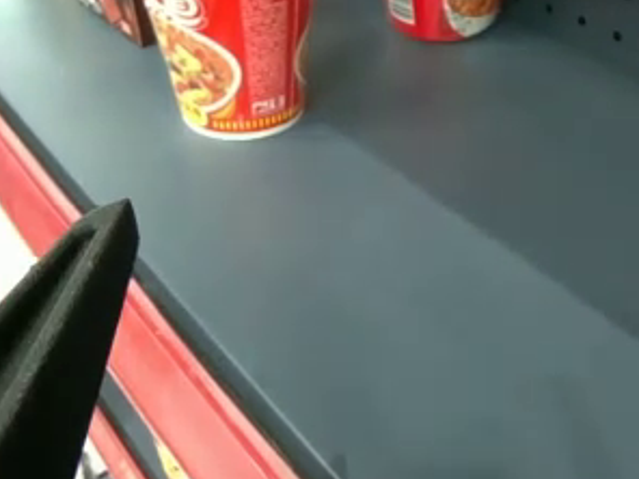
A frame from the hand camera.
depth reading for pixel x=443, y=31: 0.428 m
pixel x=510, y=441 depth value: 0.221 m
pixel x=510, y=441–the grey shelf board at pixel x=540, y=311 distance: 0.055 m
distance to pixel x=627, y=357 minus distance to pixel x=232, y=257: -0.048 m
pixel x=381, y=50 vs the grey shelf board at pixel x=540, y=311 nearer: The grey shelf board at pixel x=540, y=311
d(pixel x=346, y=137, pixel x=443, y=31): 0.136 m
